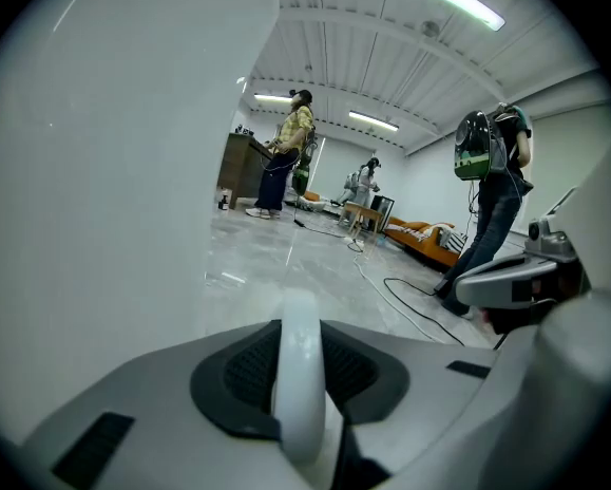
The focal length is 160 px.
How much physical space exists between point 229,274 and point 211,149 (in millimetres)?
455

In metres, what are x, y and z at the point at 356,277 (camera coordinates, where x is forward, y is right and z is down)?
(0.844, 0.276, 0.175)

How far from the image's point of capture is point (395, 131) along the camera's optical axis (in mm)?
3338

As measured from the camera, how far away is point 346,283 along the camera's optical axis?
733 mm

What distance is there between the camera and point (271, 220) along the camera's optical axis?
1518 mm

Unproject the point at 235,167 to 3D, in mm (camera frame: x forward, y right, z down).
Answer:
(1351, -660, -753)

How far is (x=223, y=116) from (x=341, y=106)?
444.2cm

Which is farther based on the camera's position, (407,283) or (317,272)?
(407,283)

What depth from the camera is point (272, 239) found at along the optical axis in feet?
3.288

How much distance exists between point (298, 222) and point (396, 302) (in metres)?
1.227

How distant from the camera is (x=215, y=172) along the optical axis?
0.156m

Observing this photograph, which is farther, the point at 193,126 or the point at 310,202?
the point at 310,202

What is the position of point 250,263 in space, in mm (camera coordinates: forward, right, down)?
(623, -224, 76)

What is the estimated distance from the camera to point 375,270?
41.45 inches

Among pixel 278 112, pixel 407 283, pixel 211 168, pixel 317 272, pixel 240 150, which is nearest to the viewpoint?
pixel 211 168

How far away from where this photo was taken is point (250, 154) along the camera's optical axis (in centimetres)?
140.3

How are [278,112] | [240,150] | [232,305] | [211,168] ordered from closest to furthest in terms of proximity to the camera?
1. [211,168]
2. [232,305]
3. [240,150]
4. [278,112]

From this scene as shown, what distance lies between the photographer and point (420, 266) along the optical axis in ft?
5.858

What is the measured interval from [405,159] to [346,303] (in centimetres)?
525.9

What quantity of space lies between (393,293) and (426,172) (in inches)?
149.30

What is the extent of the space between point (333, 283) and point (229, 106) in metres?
0.685

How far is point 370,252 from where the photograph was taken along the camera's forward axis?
155.0cm

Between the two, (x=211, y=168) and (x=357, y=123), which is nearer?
(x=211, y=168)
